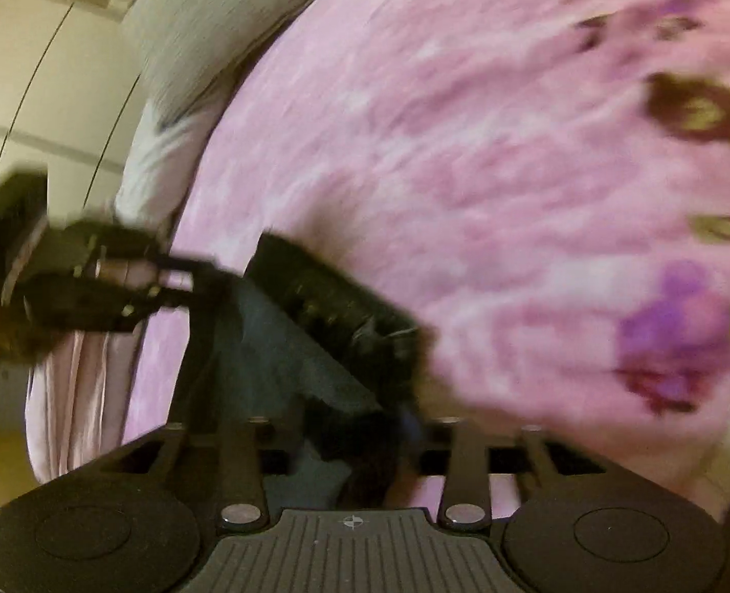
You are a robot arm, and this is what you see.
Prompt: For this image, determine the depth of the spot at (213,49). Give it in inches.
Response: 21.0

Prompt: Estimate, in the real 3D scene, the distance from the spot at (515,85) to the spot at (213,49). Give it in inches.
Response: 23.6

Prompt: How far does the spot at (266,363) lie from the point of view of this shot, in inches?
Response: 7.8

